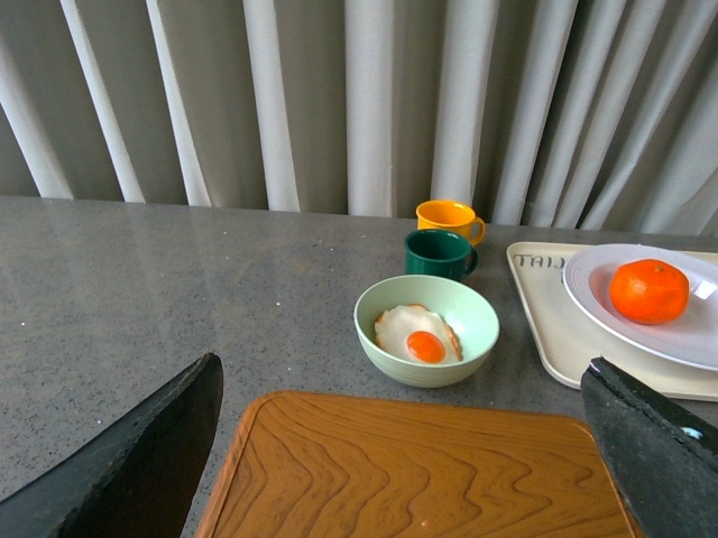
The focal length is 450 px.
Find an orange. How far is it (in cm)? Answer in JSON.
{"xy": [649, 290], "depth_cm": 45.0}
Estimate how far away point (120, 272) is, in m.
0.563
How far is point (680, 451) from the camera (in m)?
0.072
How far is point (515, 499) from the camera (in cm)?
30.2
